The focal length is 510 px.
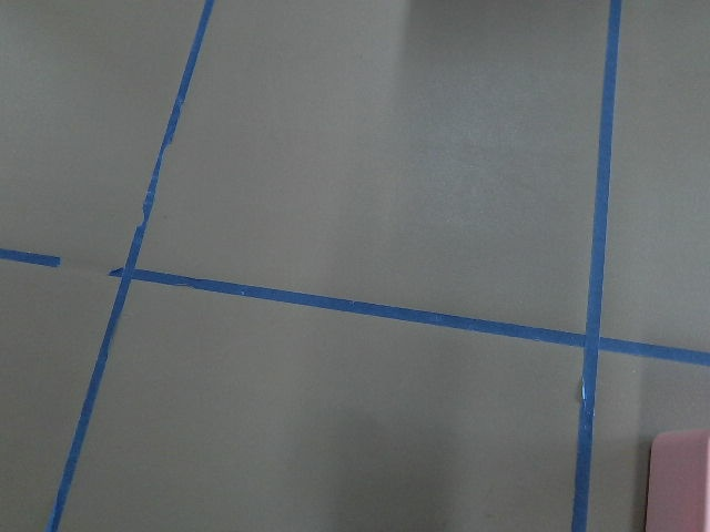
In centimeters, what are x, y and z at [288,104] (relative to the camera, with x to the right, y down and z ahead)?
(-6.4, -15.2, 48.6)

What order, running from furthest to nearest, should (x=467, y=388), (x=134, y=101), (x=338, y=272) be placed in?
1. (x=134, y=101)
2. (x=338, y=272)
3. (x=467, y=388)

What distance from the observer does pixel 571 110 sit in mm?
444

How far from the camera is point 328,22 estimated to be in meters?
0.504

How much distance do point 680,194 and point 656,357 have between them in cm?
13.4

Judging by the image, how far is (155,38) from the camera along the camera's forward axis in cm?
53.0

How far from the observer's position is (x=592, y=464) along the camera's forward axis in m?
0.372

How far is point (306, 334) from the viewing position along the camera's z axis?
42.7 cm

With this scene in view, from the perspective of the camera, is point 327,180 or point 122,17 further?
point 122,17

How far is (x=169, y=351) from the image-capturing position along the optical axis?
1.444 feet

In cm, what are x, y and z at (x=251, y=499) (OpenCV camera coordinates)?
(-8.2, 18.3, 39.9)

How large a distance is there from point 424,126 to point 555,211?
0.135 meters

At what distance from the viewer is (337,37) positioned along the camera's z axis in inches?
19.61

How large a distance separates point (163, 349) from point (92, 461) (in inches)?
4.18

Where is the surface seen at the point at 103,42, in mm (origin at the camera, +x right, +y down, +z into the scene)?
(-266, -234, 538)

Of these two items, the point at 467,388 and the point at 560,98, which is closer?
the point at 467,388

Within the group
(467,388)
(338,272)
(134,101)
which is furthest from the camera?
(134,101)

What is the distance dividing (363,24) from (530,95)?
175 mm

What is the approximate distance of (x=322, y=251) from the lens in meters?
0.444

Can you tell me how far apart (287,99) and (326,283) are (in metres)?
0.185

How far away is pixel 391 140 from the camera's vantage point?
46.1 centimetres

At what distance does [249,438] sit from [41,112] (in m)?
0.397
